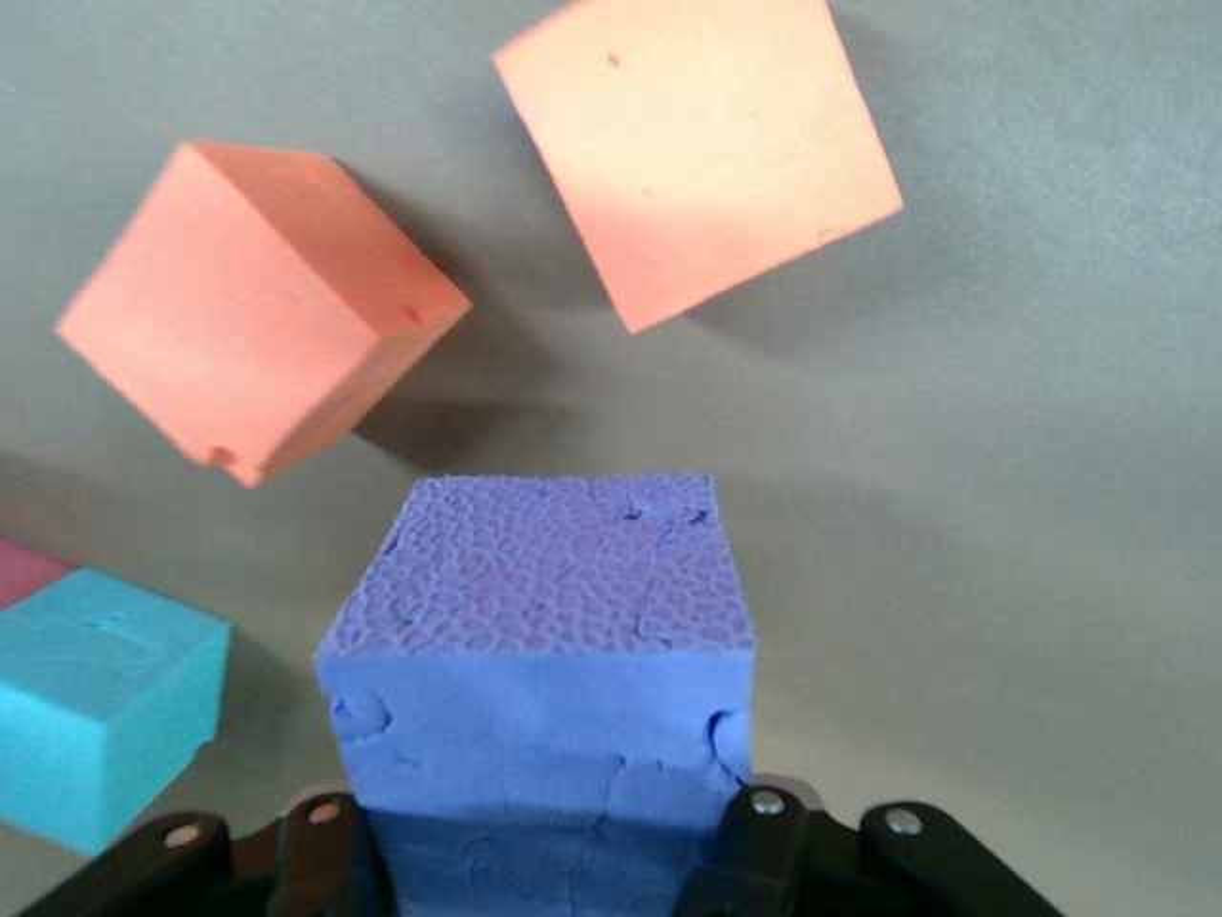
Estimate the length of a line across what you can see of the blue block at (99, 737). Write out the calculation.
True size ≈ 9.0 cm
Endpoints: (83, 852), (121, 581)
Size in the image = √((121 - 83)² + (852 - 581)²) = 274 px
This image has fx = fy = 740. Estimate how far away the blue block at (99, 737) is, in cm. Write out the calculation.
Depth = focal length · true size / size in the image = 740 · 9.0 / 274 = 24.3 cm
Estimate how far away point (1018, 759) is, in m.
0.240
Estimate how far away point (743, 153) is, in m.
0.143
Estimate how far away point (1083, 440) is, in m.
0.205
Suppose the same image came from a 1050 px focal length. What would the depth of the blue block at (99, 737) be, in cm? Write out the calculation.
Depth = focal length · true size / size in the image = 1050 · 9.0 / 274 = 34.5 cm
